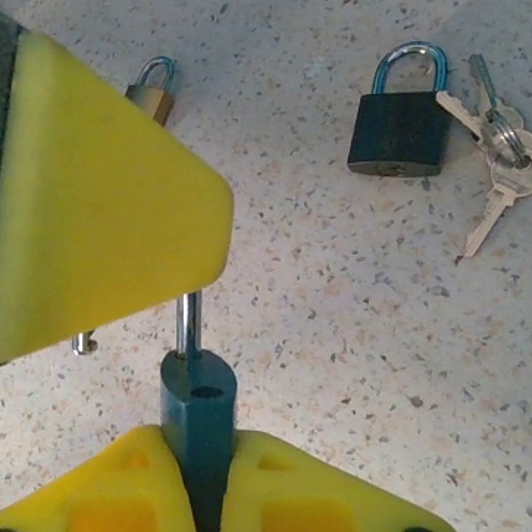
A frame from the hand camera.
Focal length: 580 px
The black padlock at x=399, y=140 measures 3 centimetres across.
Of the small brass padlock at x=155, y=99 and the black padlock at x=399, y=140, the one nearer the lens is the black padlock.
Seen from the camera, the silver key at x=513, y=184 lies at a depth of 18 centimetres.
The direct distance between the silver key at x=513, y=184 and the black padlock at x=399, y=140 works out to 4 centimetres.
